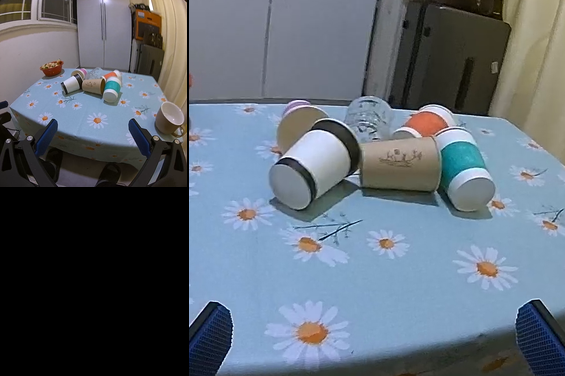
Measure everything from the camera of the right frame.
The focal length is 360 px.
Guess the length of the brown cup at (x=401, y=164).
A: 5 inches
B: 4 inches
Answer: B
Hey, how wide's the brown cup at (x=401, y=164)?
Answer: 2 inches
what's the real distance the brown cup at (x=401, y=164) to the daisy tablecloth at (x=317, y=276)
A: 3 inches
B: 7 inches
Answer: B
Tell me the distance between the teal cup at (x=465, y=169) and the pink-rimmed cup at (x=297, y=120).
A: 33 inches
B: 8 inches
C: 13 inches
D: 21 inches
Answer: B
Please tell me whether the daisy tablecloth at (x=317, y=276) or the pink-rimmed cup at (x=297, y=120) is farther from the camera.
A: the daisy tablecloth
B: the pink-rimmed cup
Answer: B
